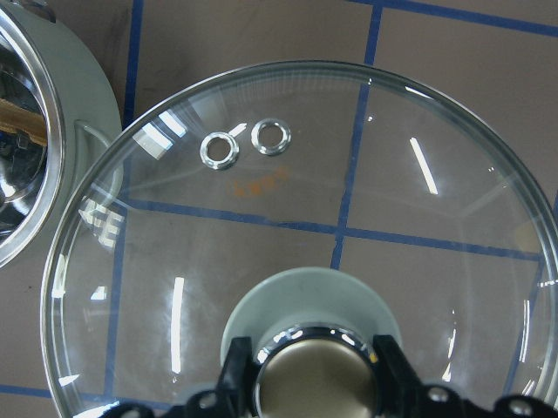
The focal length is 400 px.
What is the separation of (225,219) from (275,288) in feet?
0.625

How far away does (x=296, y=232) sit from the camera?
43.8 centimetres

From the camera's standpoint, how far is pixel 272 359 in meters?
0.134

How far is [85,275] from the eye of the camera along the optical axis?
196mm

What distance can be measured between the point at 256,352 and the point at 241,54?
1.100ft

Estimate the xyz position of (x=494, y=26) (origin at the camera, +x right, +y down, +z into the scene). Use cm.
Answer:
(21.6, -18.5, 41.2)

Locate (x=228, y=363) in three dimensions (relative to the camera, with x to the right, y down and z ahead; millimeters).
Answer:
(-18, 52, 133)

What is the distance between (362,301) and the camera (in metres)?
0.153

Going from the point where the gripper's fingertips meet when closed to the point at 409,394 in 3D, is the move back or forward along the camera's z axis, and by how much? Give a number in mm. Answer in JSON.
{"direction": "back", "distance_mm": 45}

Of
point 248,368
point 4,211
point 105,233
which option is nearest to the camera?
point 248,368

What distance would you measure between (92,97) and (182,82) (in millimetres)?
104

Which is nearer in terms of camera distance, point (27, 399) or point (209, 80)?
point (209, 80)

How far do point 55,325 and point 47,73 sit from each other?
18.3cm

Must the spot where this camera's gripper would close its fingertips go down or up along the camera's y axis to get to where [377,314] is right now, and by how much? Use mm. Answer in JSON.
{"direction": "up", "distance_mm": 19}

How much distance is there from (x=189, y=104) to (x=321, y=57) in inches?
10.36

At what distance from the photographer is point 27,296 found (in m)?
0.445

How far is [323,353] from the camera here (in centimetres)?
13.3

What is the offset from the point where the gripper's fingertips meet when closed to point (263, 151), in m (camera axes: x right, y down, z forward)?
(-0.022, -0.090, 0.064)

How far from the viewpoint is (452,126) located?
0.604 ft

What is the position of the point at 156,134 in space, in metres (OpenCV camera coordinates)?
(-0.060, -0.034, 0.189)

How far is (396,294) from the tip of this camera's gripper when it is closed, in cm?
28.1

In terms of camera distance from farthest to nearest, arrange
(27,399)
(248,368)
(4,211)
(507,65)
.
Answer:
(27,399), (507,65), (4,211), (248,368)

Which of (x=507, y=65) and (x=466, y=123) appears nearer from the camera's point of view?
(x=466, y=123)

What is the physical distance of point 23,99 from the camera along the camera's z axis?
1.222 feet

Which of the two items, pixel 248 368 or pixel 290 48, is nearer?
pixel 248 368

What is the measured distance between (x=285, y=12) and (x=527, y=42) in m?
0.253

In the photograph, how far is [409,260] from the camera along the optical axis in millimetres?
429
